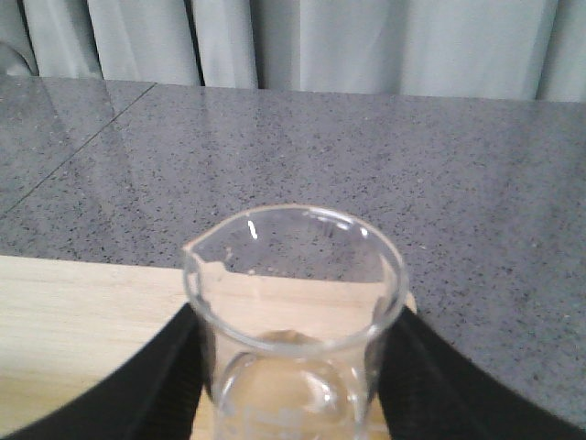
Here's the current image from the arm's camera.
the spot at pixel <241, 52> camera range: 19 in
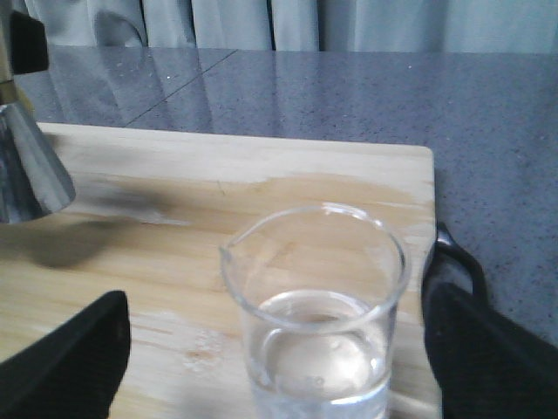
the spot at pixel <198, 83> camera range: 20 in
